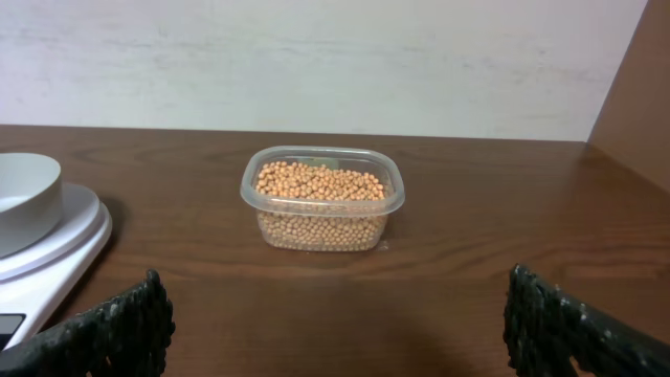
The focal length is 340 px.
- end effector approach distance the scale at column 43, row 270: 150 mm.
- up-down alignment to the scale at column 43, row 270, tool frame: Down: 107 mm.
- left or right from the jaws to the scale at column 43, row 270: Left.
